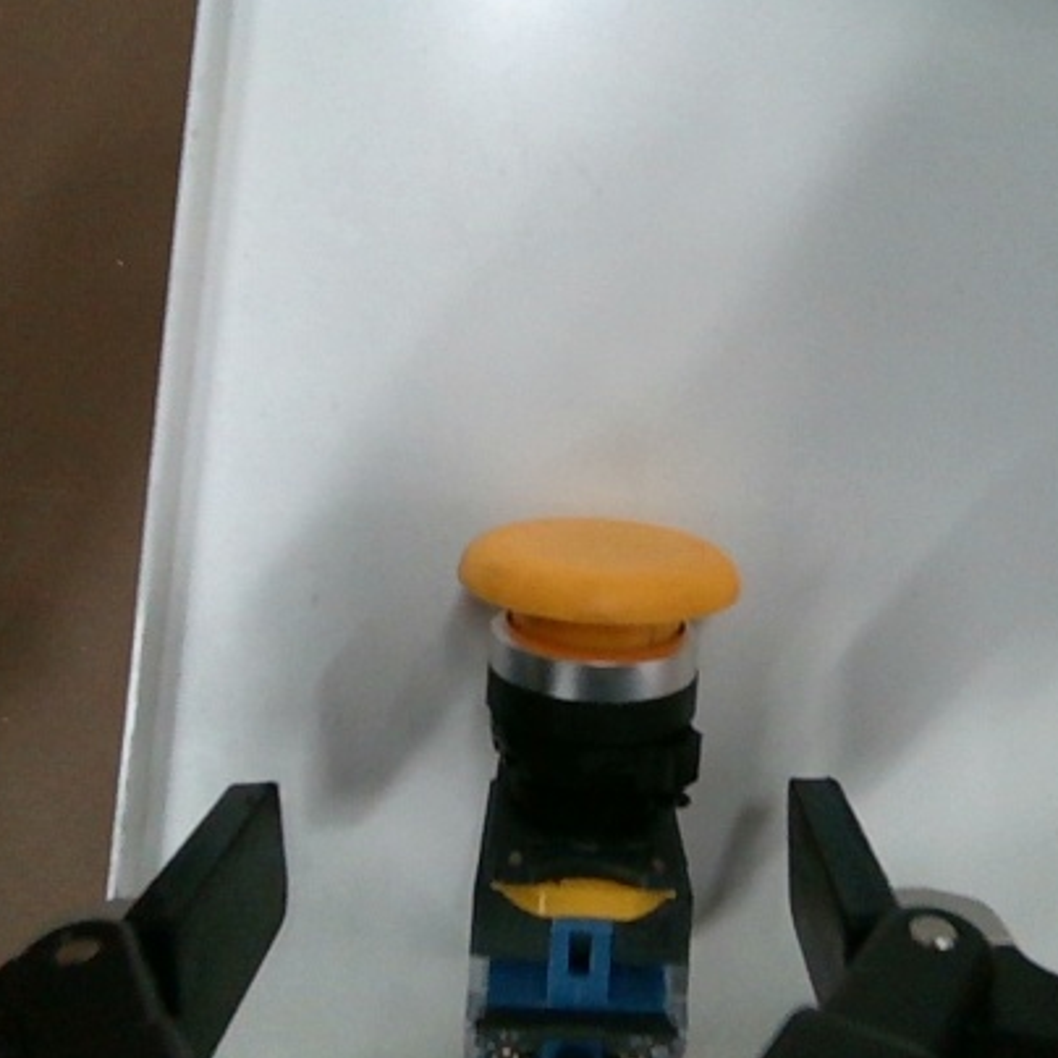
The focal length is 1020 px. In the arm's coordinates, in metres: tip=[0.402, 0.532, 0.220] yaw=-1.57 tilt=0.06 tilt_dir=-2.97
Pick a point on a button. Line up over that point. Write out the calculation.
Button: pixel (595, 713)
Where the gripper would land: (534, 810)
Offset right in the picture ~ 0.010 m
Offset up in the picture ~ 0.026 m
Picture right, in the arm's axes = (cos(yaw), sin(yaw)) = (cos(-1.57), sin(-1.57)) = (0.001, -1.000)
Picture up, in the arm's axes = (-sin(yaw), cos(yaw)) = (1.000, 0.001)
Move = offset right * picture right + offset up * picture up = 0.010 * (0.001, -1.000) + 0.026 * (1.000, 0.001) = (0.026, -0.010) m
New position = tip + move = (0.402, 0.532) + (0.026, -0.010) = (0.428, 0.522) m
Distance to move = sqrt(0.026**2 + (-0.010)**2) = 0.028 m
Lined up before moving (within 0.02 m)? 0.028 >= 0.02, so no
